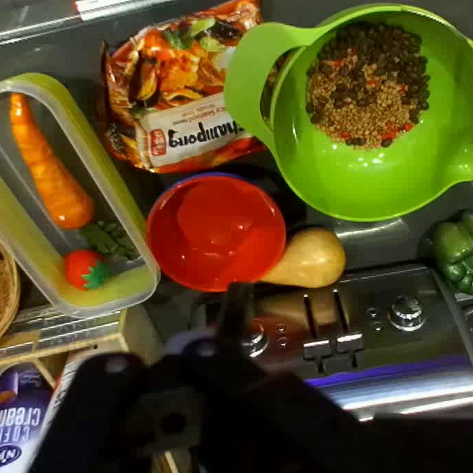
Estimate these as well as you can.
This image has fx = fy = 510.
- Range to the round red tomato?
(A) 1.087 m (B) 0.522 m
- B
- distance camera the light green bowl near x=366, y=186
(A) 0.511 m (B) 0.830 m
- A
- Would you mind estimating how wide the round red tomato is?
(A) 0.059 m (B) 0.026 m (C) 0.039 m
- C
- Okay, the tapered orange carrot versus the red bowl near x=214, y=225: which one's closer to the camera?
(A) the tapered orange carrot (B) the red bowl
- A
